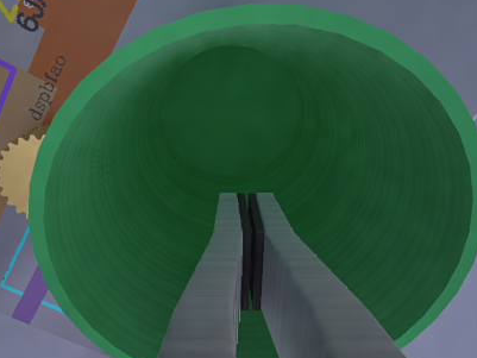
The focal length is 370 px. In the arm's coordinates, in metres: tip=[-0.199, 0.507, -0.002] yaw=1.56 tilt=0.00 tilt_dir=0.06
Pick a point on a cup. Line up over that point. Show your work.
Cup: pixel (252, 127)
Where the gripper would land: (231, 146)
Gap right in the picture: about 0.009 m
Gap up in the picture: about 0.009 m
Picture right, in the arm's axes = (cos(yaw), sin(yaw)) = (cos(1.56), sin(1.56)) = (0.011, 1.000)
Picture up, in the arm's axes = (-sin(yaw), cos(yaw)) = (-1.000, 0.011)
Move = gap right * picture right + gap up * picture up = 0.009 * (0.011, 1.000) + 0.009 * (-1.000, 0.011) = (-0.009, 0.009) m
New position = tip + move = (-0.199, 0.507) + (-0.009, 0.009) = (-0.208, 0.516) m
Distance to move = sqrt((-0.009)^2 + 0.009^2) = 0.013 m
Lined up to begin with (within 0.02 m)? 0.013 < 0.02, so yes
